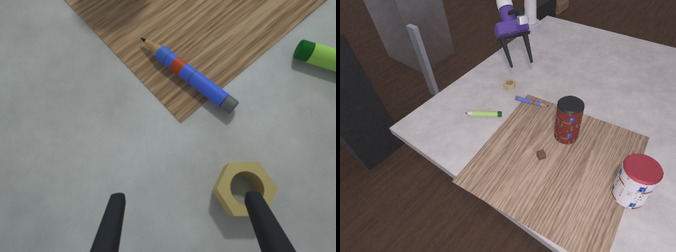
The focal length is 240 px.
Q1. How far does the camera sit from the spot at (310, 89)?
A1. 22.7 cm

Q2. How far does the camera sit from the marker at (192, 76)?
A2. 21.6 cm

Q3. How far does the camera sit from the spot at (20, 123)?
A3. 21.7 cm

